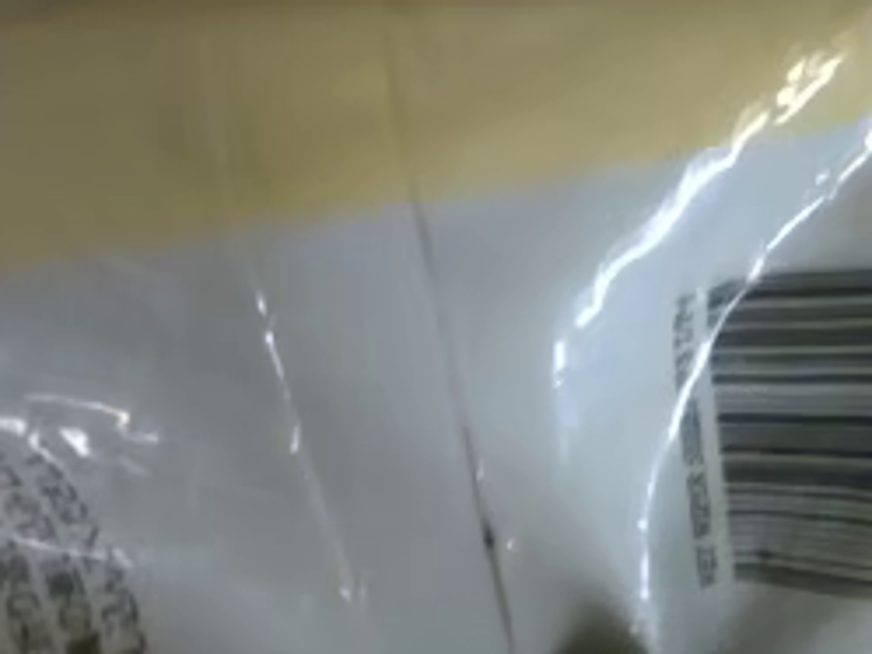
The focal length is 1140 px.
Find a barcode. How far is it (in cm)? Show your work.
Location: (821, 333)
Edges: (816, 274), (822, 593)
Span in the image = √((822 − 816)² + (593 − 274)²) = 319 px
True span ≈ 3.0 cm
Distance from the camera = focal length × true span / span in the image = 1140 × 3.0 / 319 = 10.7 cm
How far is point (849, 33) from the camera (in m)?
0.092
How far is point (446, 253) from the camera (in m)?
0.097
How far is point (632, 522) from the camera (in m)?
0.103
